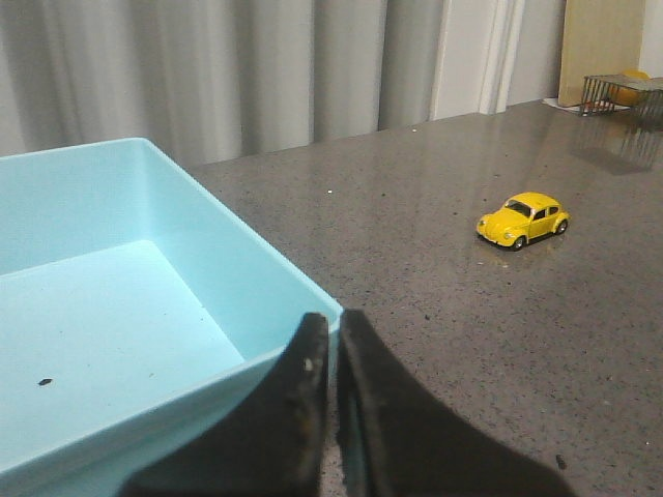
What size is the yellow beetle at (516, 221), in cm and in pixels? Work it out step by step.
Real size ≈ 8.9 cm
Opposite edges: (480, 235), (560, 206)
Size in the image = √((560 - 480)² + (235 - 206)²) = 85 px
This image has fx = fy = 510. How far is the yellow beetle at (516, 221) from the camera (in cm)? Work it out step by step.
Depth = focal length · real size / size in the image = 510 · 8.9 / 85 = 53.4 cm
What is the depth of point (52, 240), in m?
0.435
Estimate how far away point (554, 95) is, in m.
1.080
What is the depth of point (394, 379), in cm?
8.1
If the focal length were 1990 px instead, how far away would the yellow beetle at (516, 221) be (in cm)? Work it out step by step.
Depth = focal length · real size / size in the image = 1990 · 8.9 / 85 = 208.4 cm
